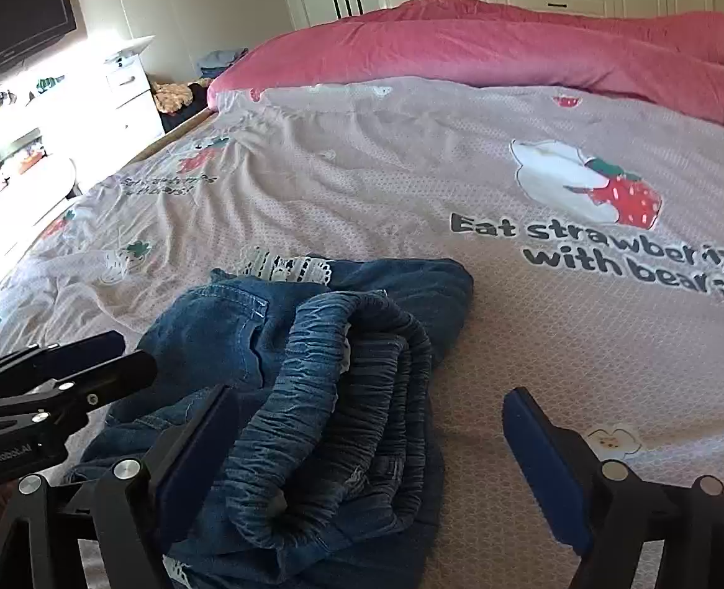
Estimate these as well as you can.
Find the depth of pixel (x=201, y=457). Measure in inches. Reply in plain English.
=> About 3.2 inches.
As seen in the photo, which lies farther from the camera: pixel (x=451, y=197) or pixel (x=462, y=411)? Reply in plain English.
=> Pixel (x=451, y=197), I'd say.
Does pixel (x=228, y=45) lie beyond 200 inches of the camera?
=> No.
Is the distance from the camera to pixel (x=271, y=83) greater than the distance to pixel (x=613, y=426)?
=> Yes.
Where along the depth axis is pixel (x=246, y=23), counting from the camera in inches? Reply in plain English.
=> It's about 89.7 inches away.
